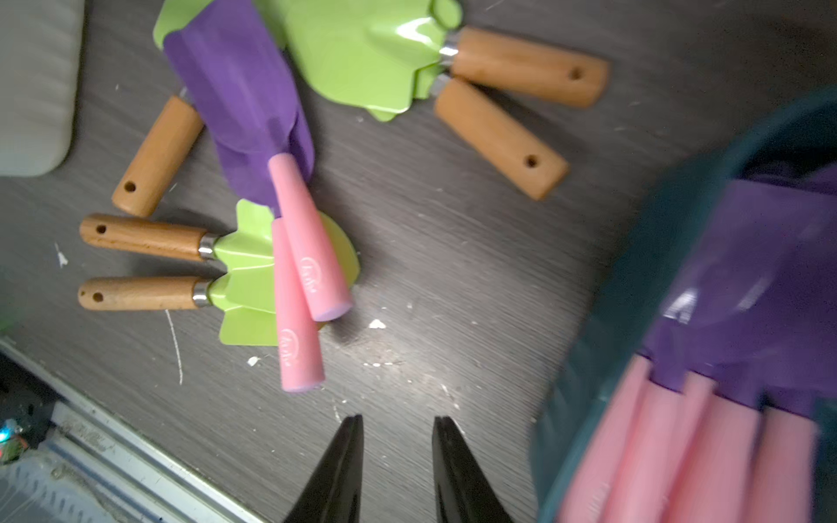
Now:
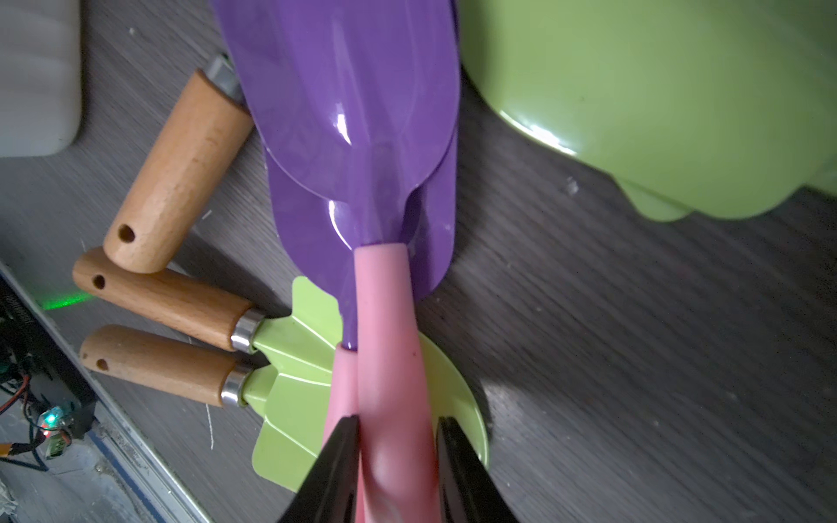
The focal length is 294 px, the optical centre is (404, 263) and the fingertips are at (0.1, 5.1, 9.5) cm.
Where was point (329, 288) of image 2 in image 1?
[260, 200]
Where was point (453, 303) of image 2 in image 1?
[325, 190]
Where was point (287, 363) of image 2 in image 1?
[239, 259]
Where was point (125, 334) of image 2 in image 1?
[113, 277]
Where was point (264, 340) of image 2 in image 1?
[221, 246]
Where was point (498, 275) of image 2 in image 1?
[341, 168]
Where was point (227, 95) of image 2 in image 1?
[191, 105]
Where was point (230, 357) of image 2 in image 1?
[195, 275]
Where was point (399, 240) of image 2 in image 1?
[289, 152]
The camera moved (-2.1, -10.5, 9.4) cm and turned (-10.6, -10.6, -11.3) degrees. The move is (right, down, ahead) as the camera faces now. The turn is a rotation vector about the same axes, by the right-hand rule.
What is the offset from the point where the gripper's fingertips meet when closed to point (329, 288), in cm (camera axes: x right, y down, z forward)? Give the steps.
Match in image 1: (260, 200)
Lens distortion: small
With the camera's turn undone = (260, 200) rotated by (10.6, 10.6, 11.3) degrees = (335, 124)
Parallax in y = 124 - 288 = -164 px
Pixels from centre = 124 - 263 = -139 px
Depth = (focal length * move down - pixels from centre * move ahead) / parallax = (294 * (-10.5) - (-139) * 9.4) / (-164) = (-3087 - (-1306.6)) / (-164) = -1780.4 / (-164) = 10.9 cm
Right of the camera = (x - centre x) * depth / focal length = (329 - 404) * 10.9 / 294 = -2.8 cm
Down from the camera = (y - centre y) * depth / focal length = (288 - 263) * 10.9 / 294 = 0.9 cm
From the fingertips = (right, down, depth) - fingertips = (-2.8, 0.9, 10.9) - (0.1, 5.1, 9.5) = (-2.9, -4.2, 1.4) cm
Is that point where the fingertips would close? no
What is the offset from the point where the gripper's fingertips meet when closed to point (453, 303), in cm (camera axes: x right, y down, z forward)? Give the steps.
Match in image 1: (325, 190)
Lens distortion: small
With the camera's turn undone = (325, 190) rotated by (10.6, 10.6, 11.3) degrees = (399, 122)
Parallax in y = 122 - 303 = -181 px
Pixels from centre = 122 - 263 = -141 px
Depth = (focal length * move down - pixels from centre * move ahead) / parallax = (294 * (-10.5) - (-141) * 9.4) / (-181) = (-3087 - (-1325.4)) / (-181) = -1761.6 / (-181) = 9.7 cm
Right of the camera = (x - centre x) * depth / focal length = (453 - 404) * 9.7 / 294 = 1.6 cm
Down from the camera = (y - centre y) * depth / focal length = (303 - 263) * 9.7 / 294 = 1.3 cm
From the fingertips = (right, down, depth) - fingertips = (1.6, 1.3, 9.7) - (0.1, 5.1, 9.5) = (1.5, -3.8, 0.2) cm
Is that point where the fingertips would close? no
